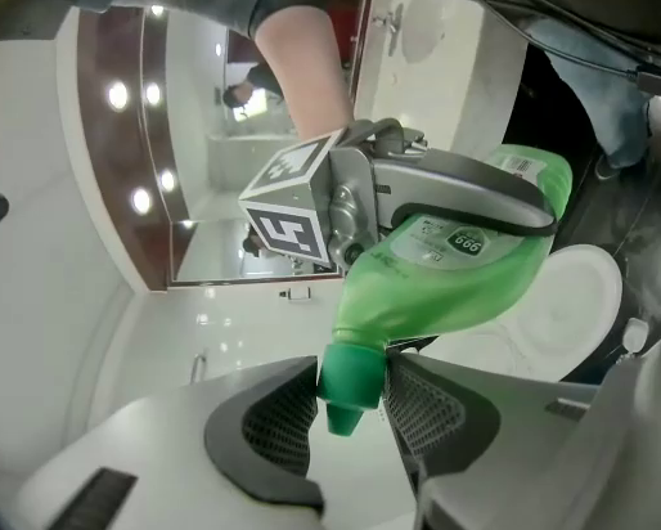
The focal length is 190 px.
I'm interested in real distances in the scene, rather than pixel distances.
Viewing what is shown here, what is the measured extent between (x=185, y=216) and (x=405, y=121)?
4.620 ft

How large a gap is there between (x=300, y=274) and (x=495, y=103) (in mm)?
1165

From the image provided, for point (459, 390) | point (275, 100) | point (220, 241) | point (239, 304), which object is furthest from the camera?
point (275, 100)

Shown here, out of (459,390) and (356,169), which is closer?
(459,390)

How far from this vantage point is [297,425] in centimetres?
6.6

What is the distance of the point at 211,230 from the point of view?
1.209m

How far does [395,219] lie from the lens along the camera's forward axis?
127mm

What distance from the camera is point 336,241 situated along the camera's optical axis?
0.471 ft

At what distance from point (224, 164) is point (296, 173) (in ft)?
8.376

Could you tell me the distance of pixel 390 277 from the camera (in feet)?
0.337

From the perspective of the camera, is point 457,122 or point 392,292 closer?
point 392,292

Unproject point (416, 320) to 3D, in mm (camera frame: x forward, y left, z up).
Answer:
(100, -47, -32)

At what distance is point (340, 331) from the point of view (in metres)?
0.092

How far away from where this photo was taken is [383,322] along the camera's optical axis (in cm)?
10.1

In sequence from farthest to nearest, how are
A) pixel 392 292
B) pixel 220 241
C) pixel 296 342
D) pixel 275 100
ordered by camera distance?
pixel 275 100, pixel 220 241, pixel 296 342, pixel 392 292

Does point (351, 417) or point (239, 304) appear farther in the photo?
point (239, 304)

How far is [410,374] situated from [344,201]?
0.109 metres

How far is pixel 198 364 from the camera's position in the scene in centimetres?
72.9

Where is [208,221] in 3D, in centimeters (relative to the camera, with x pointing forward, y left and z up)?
(122.8, 84.2, 29.1)

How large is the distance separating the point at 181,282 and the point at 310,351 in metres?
0.875

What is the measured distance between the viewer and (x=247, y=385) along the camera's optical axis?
58mm

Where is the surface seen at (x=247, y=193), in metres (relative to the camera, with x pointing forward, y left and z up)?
(0.133, 0.061, 0.051)

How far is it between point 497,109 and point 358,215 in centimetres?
63.4
